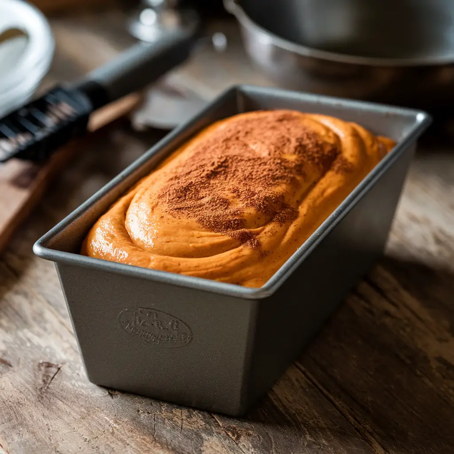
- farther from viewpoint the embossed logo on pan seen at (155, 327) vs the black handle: The black handle
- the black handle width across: 3 centimetres
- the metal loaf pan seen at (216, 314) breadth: 13 centimetres
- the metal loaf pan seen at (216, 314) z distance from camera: 48 centimetres
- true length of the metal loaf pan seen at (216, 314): 22 centimetres
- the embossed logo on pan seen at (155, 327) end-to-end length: 4 centimetres
